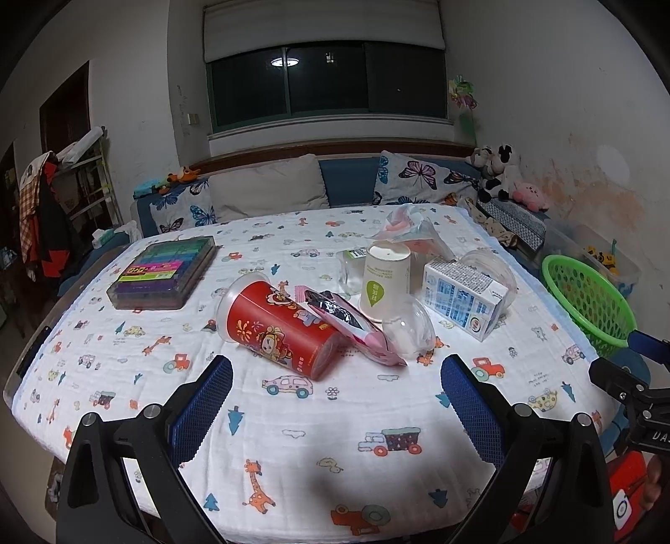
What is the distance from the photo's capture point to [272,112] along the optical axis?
1.765 metres

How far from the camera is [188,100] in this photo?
1.282 metres

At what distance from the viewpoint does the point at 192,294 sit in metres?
0.407

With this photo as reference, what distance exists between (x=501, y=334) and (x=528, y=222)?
1.042 metres

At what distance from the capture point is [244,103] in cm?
169.1

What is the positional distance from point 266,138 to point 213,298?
6.050 ft

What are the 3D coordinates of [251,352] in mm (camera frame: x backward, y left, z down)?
(-293, 100, 81)

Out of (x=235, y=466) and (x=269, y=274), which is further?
(x=269, y=274)

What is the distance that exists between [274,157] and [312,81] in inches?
35.28

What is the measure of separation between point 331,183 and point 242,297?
1.202 m

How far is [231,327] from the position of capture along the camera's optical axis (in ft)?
0.834

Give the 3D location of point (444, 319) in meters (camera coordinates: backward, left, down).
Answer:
(-0.318, -0.145, 0.046)

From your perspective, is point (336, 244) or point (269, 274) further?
point (336, 244)

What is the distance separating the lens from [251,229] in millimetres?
615

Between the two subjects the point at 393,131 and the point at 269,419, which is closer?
the point at 269,419

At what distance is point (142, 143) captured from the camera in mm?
1166

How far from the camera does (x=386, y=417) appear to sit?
21.6 centimetres
